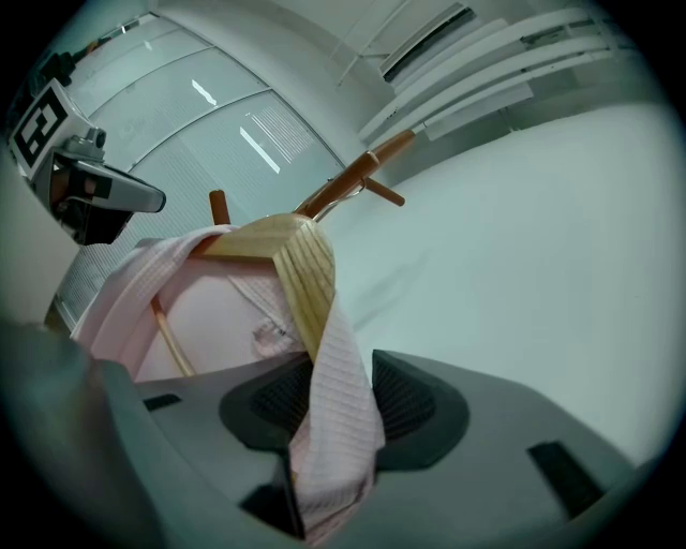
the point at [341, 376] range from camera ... 3.2 inches.
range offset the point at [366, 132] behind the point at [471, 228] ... 26.6 inches.
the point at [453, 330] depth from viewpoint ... 8.1 inches.
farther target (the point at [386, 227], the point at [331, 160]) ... The point at [331, 160].
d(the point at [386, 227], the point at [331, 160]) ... 30.4 inches.
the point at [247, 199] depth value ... 35.4 inches.
